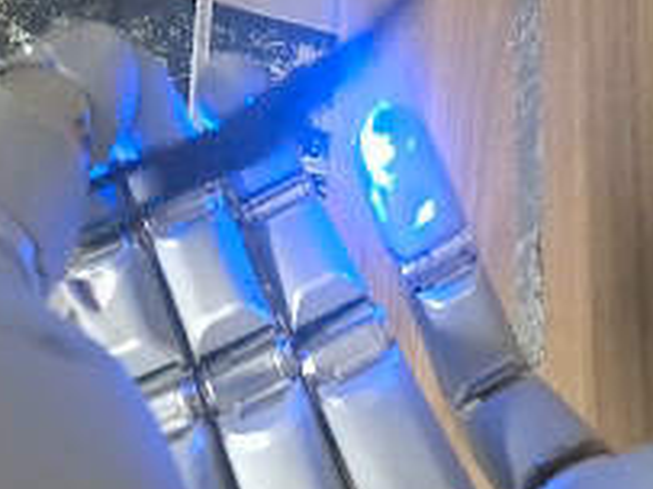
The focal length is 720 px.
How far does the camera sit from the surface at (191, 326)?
~131 millimeters
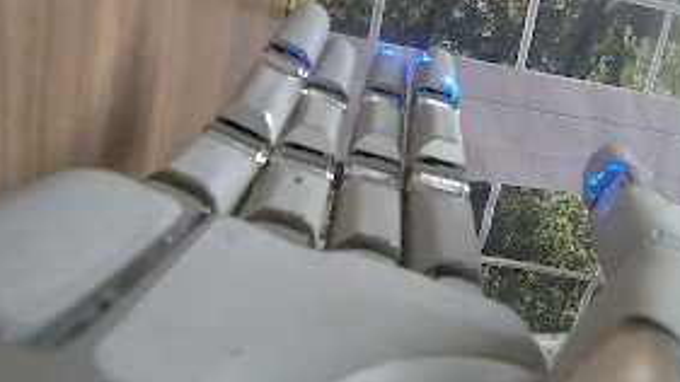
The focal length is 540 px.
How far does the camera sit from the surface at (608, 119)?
~702 millimeters
